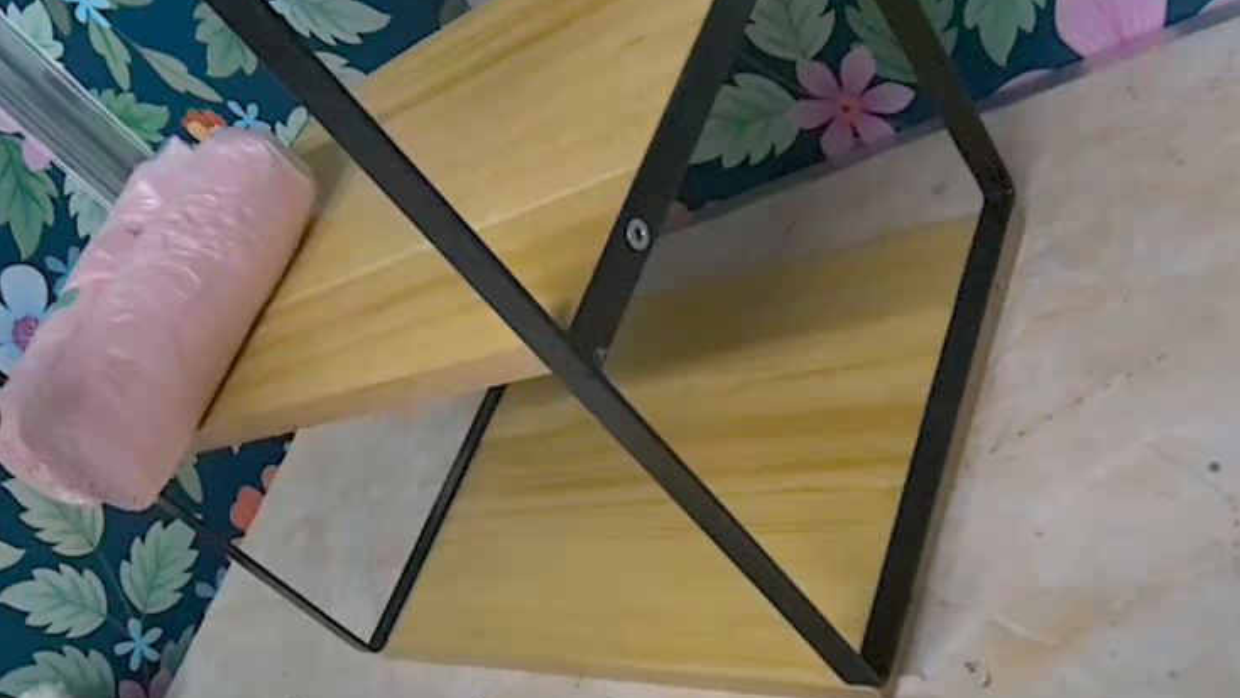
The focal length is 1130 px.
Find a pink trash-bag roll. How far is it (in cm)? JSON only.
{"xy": [103, 401], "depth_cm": 39.0}
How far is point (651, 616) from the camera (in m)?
0.451
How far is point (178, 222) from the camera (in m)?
0.422
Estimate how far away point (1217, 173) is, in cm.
39.9
